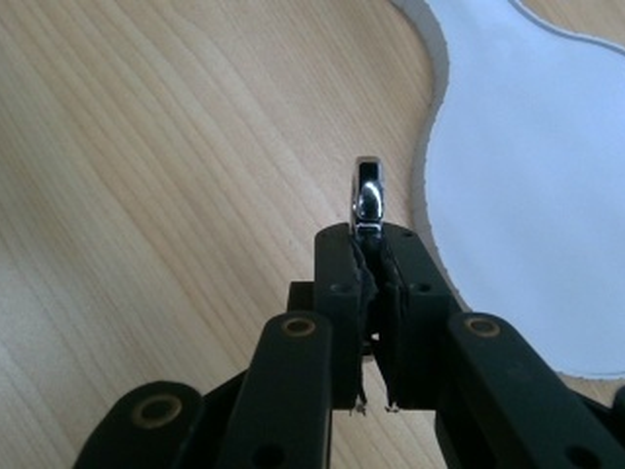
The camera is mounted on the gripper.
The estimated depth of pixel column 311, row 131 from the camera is 198 mm.
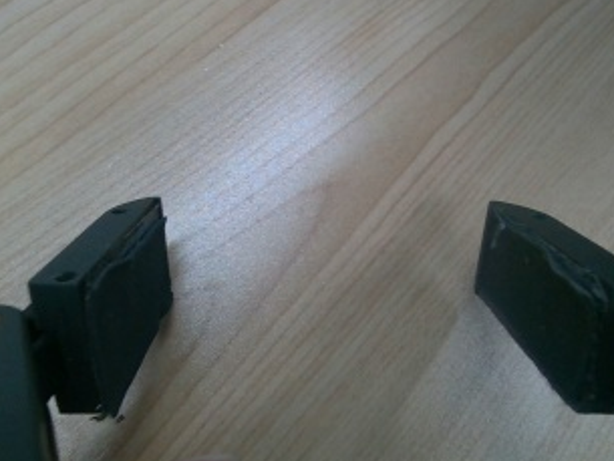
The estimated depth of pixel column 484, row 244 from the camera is 96 mm.
